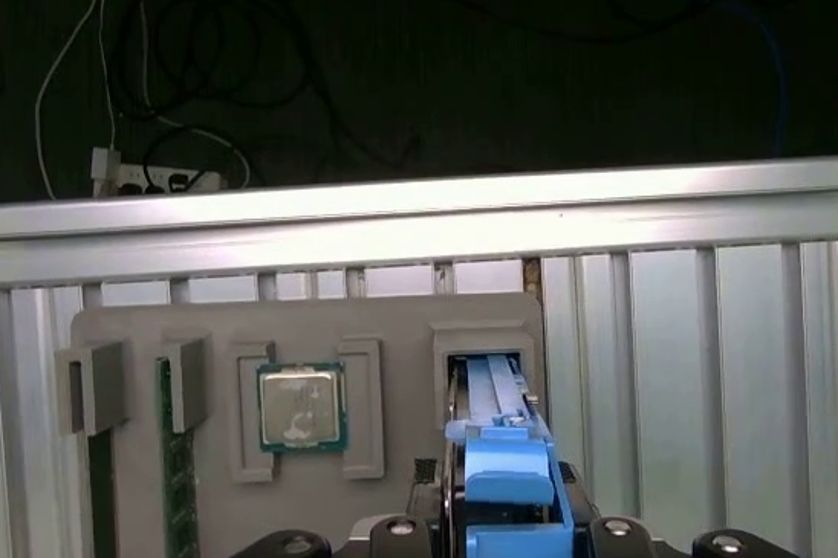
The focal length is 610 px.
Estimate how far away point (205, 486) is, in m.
0.265
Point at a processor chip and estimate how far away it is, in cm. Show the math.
Pixel: (300, 396)
Edge pixels: (299, 364), (303, 449)
Size in the image = √((303 - 299)² + (449 - 364)²) = 85 px
Actual size ≈ 3.6 cm
Depth = focal length · actual size / size in the image = 610 · 3.6 / 85 = 25.8 cm
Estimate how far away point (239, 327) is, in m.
0.263
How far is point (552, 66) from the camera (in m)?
1.104
